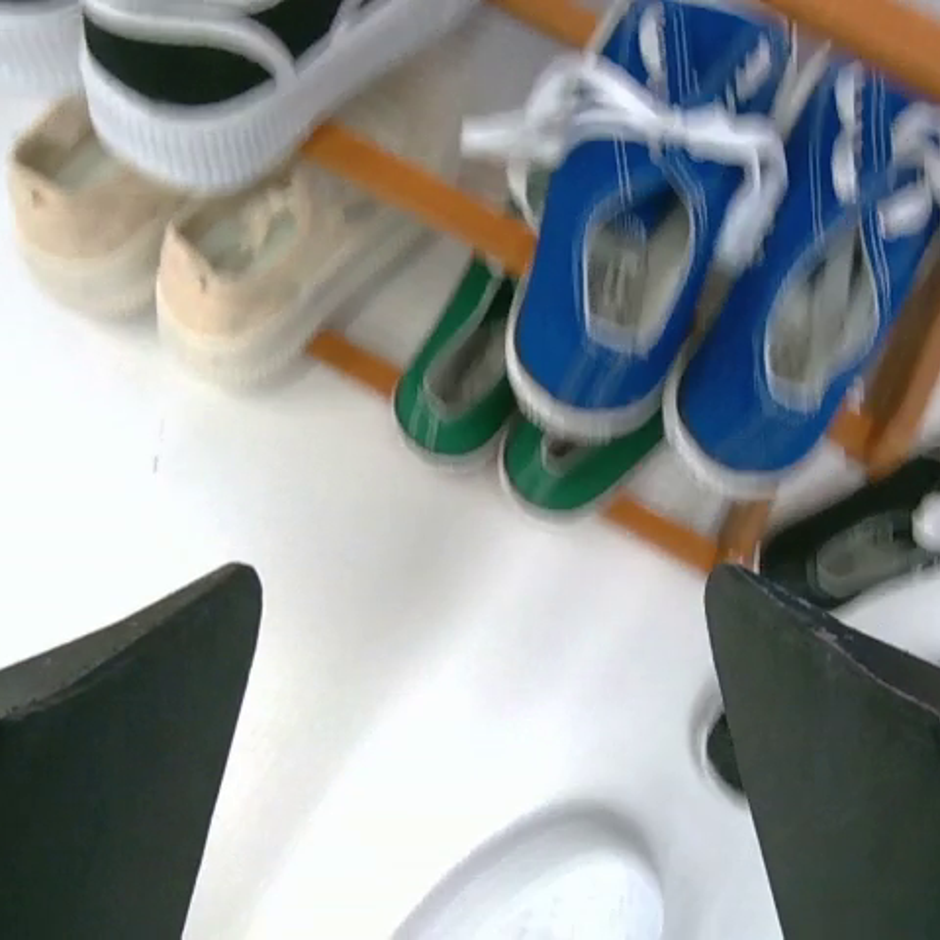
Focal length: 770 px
1. If you walked around to the far side and faced the camera, would the shelved blue sneaker at pixel (655, 132) be on your right or left relative to the blue shoe at pixel (882, 190)?
right
2. Would cropping away the left half of the photo leave the blue shoe at pixel (882, 190) in it?
yes
3. During a right-to-left gripper sweep in the camera's view, is the shelved blue sneaker at pixel (655, 132) reached before or after the gripper's present spot?
before
